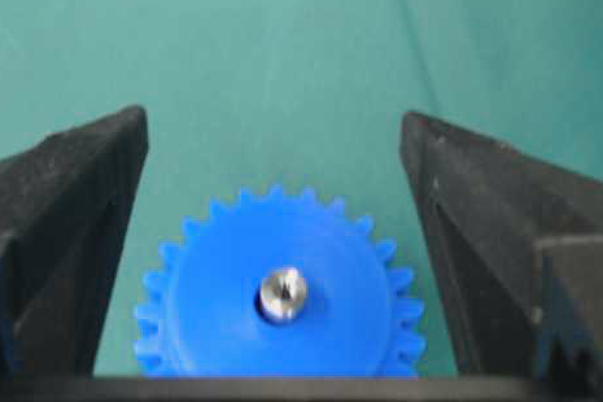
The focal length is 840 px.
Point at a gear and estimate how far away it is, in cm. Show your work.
Position in the image: (218, 298)
Endpoints: (144, 281), (411, 281)
Span in pixels = 411 − 144 = 267 px
True span ≈ 7.4 cm
Depth = focal length × true span ÷ span in pixels = 840 × 7.4 ÷ 267 = 23.3 cm
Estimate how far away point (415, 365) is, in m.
0.254
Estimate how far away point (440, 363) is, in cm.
25.4
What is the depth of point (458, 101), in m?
0.304
